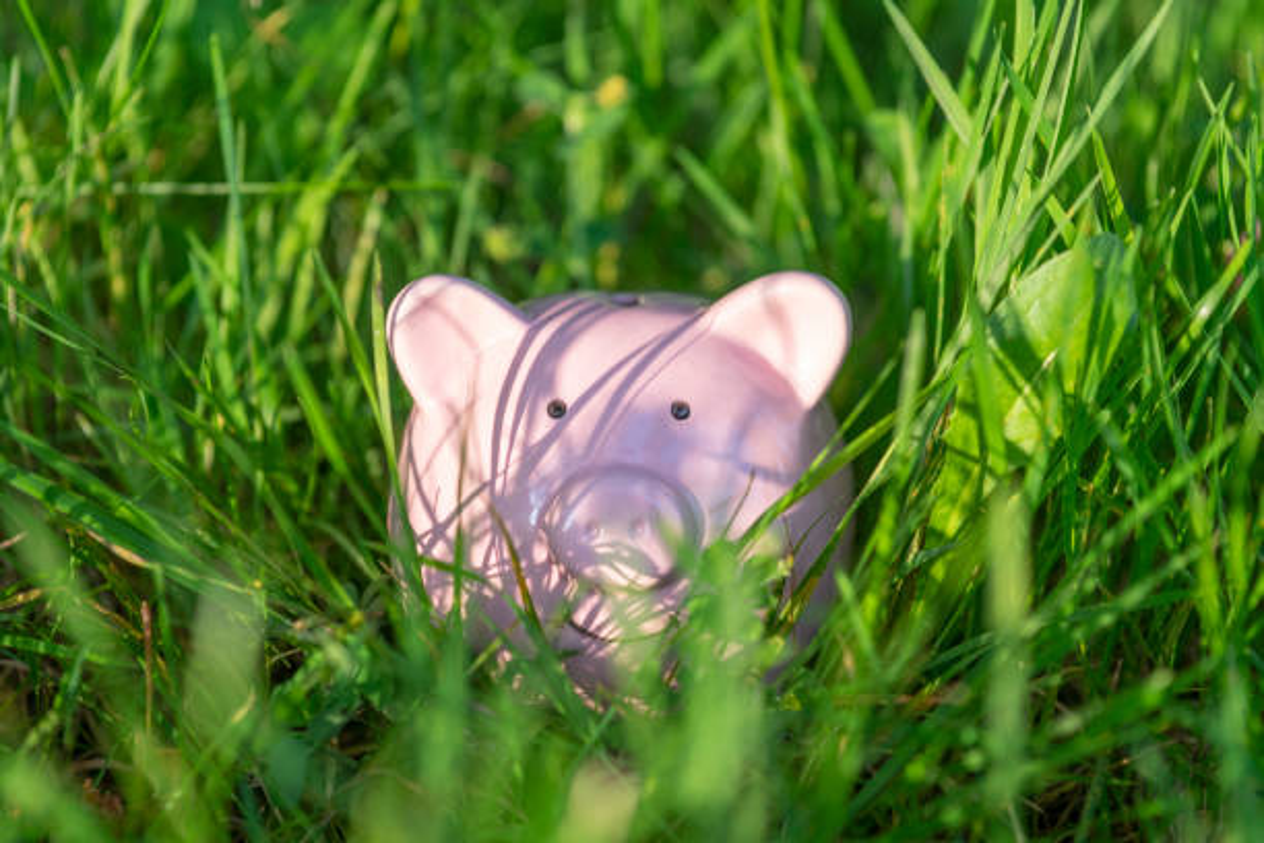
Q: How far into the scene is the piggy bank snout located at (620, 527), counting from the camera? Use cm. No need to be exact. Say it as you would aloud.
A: thirty-eight centimetres
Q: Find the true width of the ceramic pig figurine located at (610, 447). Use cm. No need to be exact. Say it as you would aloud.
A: nine centimetres
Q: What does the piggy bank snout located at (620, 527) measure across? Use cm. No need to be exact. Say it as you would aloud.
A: three centimetres
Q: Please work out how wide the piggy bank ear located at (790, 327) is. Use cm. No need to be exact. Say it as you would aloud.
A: three centimetres
